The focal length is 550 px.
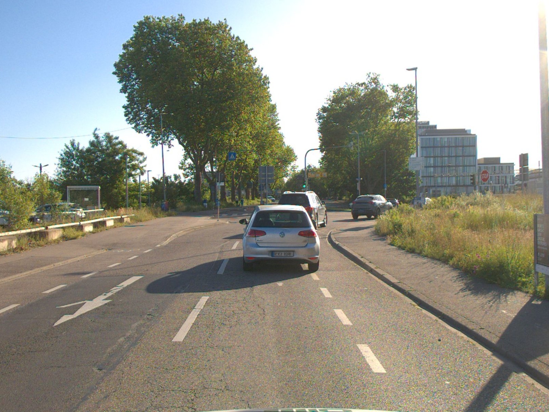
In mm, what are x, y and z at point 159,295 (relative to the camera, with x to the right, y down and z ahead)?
(-1922, 1419, 9262)

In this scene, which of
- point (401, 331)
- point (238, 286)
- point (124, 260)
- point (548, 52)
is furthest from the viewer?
point (124, 260)

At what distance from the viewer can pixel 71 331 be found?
6.81m

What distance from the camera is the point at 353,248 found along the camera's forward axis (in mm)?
17038

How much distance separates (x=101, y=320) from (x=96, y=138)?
135 feet

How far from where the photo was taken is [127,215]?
1546 inches

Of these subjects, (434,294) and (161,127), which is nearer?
(434,294)

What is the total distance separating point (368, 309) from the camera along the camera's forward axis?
821 cm

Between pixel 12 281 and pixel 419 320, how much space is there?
8.90 meters

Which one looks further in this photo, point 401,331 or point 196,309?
point 196,309

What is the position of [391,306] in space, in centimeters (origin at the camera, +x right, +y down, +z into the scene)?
(179, 147, 847)

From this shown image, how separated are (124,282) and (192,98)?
54332mm

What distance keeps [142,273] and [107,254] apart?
627cm

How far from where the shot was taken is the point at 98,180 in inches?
1730

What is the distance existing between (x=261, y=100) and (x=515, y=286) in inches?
2740

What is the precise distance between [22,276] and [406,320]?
923cm

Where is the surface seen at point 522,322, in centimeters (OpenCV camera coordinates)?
(306, 138, 683)

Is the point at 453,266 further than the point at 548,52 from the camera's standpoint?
Yes

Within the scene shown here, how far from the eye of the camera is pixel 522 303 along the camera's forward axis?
800 cm

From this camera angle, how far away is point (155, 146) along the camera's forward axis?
74301mm

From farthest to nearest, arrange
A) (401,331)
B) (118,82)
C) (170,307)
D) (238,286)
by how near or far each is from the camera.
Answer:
(118,82) → (238,286) → (170,307) → (401,331)

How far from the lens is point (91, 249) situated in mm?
19712

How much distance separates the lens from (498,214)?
20133 mm
